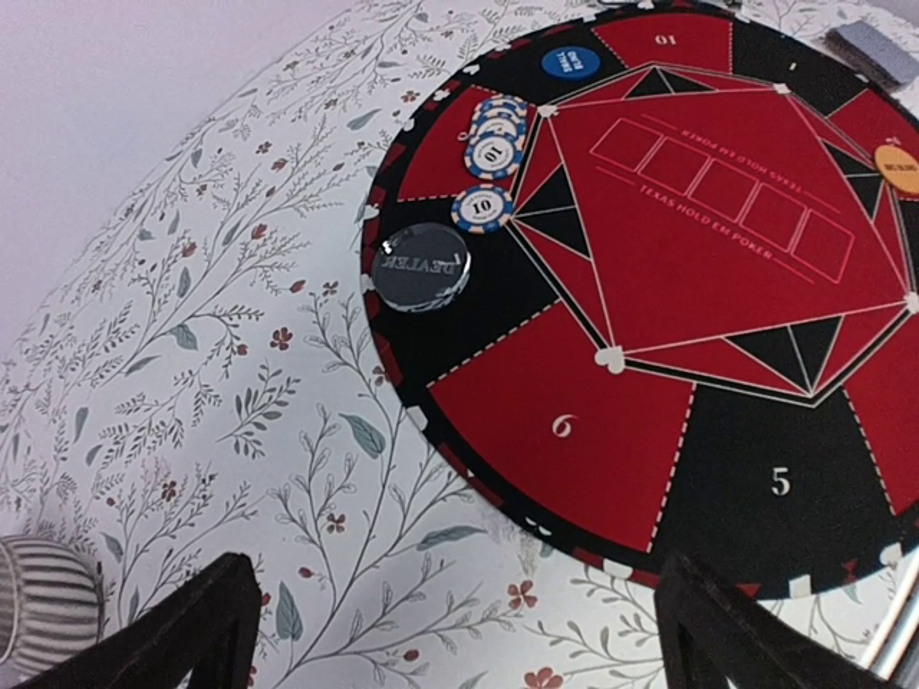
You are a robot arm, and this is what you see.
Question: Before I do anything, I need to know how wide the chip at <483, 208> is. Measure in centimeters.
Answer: 3.9 centimeters.

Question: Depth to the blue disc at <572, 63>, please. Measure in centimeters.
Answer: 35.6 centimeters.

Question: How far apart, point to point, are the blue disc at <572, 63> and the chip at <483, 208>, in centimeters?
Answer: 17.3 centimeters.

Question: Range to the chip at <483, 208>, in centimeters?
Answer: 30.4 centimeters.

